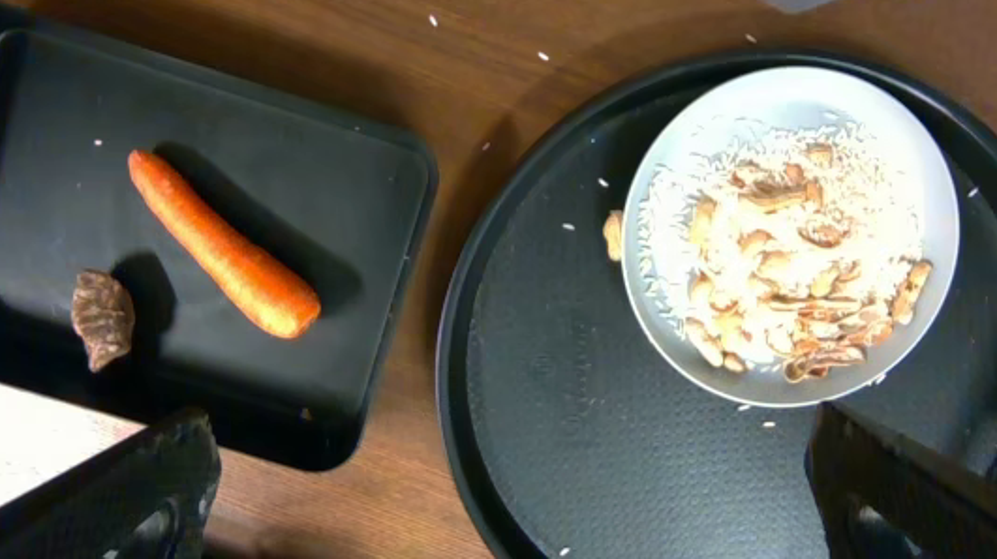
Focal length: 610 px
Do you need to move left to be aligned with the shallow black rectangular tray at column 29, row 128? yes
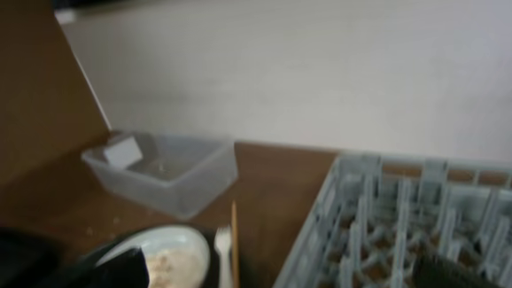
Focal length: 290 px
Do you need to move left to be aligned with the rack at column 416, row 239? no
